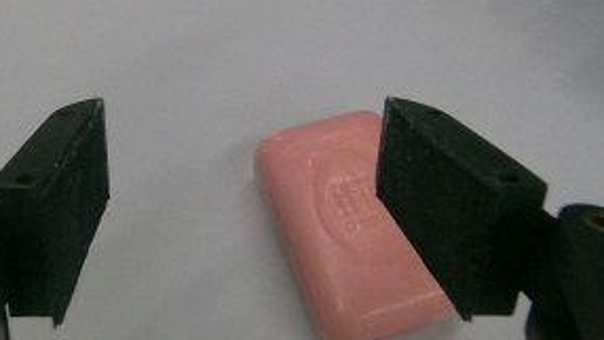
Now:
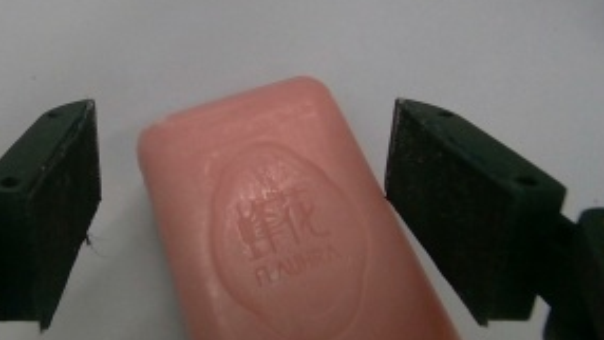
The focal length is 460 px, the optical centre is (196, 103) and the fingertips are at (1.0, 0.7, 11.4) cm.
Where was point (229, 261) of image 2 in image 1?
[329, 217]
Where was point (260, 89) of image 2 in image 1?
[338, 117]
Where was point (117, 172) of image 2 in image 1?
[231, 173]
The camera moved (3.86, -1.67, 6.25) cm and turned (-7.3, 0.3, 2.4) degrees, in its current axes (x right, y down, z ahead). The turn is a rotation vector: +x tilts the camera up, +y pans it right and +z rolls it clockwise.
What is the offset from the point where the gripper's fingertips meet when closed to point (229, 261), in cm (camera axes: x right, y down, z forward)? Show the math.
In image 1: (329, 217)
Lens distortion: small
Without the rotation = (329, 217) rotated by (7.3, -0.3, -2.4) degrees = (327, 151)
Shift in y = 151 - 261 = -110 px
Pixels from centre = 151 - 103 = 48 px
Depth = (focal length * move down - pixels from centre * move ahead) / shift = (460 * (-1.67) - 48 * 6.25) / (-110) = (-768.2 - 300) / (-110) = -1068.2 / (-110) = 9.7 cm
Right of the camera = (x - centre x) * depth / focal length = (229 - 196) * 9.7 / 460 = 0.7 cm
Down from the camera = (y - centre y) * depth / focal length = (261 - 103) * 9.7 / 460 = 3.3 cm
From the fingertips = (right, down, depth) - fingertips = (0.7, 3.3, 9.7) - (1.0, 0.7, 11.4) = (-0.3, 2.6, -1.7) cm
Is that point where the fingertips would close? no
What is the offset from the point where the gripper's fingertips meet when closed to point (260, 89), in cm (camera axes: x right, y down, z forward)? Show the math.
In image 1: (338, 117)
Lens distortion: small
Without the rotation = (338, 117) rotated by (7.3, -0.3, -2.4) degrees = (335, 52)
Shift in x = 335 - 260 = 75 px
Pixels from centre = 335 - 196 = 139 px
Depth = (focal length * move right - pixels from centre * move ahead) / shift = (460 * 3.86 - 139 * 6.25) / 75 = (1775.6 - 868.75) / 75 = 906.85 / 75 = 12.1 cm
Right of the camera = (x - centre x) * depth / focal length = (260 - 196) * 12.1 / 460 = 1.7 cm
Down from the camera = (y - centre y) * depth / focal length = (89 - 103) * 12.1 / 460 = -0.4 cm
From the fingertips = (right, down, depth) - fingertips = (1.7, -0.4, 12.1) - (1.0, 0.7, 11.4) = (0.7, -1.1, 0.7) cm
Is that point where the fingertips would close? maybe
